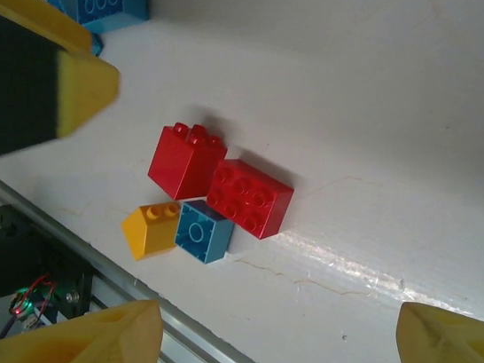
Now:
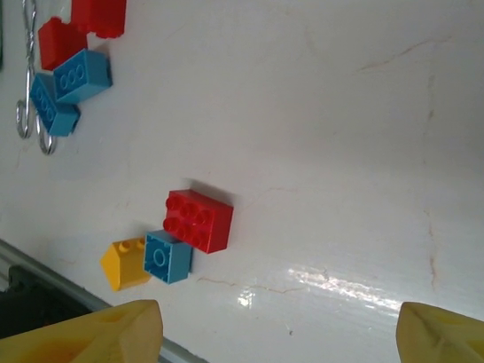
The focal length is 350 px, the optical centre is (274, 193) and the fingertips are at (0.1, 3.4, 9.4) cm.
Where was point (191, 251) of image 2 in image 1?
[232, 229]
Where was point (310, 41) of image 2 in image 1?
[438, 7]
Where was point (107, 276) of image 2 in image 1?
[129, 242]
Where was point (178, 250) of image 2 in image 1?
[220, 228]
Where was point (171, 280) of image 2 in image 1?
[208, 259]
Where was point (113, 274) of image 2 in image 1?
[137, 242]
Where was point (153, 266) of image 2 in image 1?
[187, 240]
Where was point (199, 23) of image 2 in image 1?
out of view
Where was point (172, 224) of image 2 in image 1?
[219, 198]
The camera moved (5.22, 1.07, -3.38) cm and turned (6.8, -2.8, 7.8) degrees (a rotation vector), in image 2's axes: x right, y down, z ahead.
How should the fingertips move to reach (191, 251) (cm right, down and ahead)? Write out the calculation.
Match in image 1: (232, 229)
Lens distortion: small
Without the rotation = (232, 229) rotated by (-6.8, 2.8, -7.8) degrees = (257, 276)
Shift in x = 257 - 191 = 66 px
Pixels from centre = 257 - 274 = -17 px
Depth = (focal length × move right - pixels from centre × move ahead) / shift = (350 × 5.22 - (-17) × (-3.38)) / 66 = (1827 - 57.46) / 66 = 1769.54 / 66 = 26.8 cm
Right of the camera = (x - centre x) × depth / focal length = (191 - 274) × 26.8 / 350 = -6.4 cm
Down from the camera = (y - centre y) × depth / focal length = (251 - 193) × 26.8 / 350 = 4.4 cm
Offset = (right, down, depth) - fingertips = (-6.4, 4.4, 26.8) - (0.1, 3.4, 9.4) = (-6.5, 1.0, 17.4) cm
Would closing now pinch that exact spot? no
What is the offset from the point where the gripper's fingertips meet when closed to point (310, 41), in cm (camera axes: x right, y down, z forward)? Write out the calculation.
Match in image 1: (438, 7)
Lens distortion: small
Without the rotation = (438, 7) rotated by (-6.8, 2.8, -7.8) degrees = (426, 33)
Shift in x = 426 - 310 = 116 px
Pixels from centre = 426 - 274 = 152 px
Depth = (focal length × move right - pixels from centre × move ahead) / shift = (350 × 5.22 - 152 × (-3.38)) / 116 = (1827 - (-513.76)) / 116 = 2340.76 / 116 = 20.2 cm
Right of the camera = (x - centre x) × depth / focal length = (310 - 274) × 20.2 / 350 = 2.1 cm
Down from the camera = (y - centre y) × depth / focal length = (41 - 193) × 20.2 / 350 = -8.8 cm
Offset = (right, down, depth) - fingertips = (2.1, -8.8, 20.2) - (0.1, 3.4, 9.4) = (2.0, -12.2, 10.8) cm
Would closing now pinch that exact spot? no
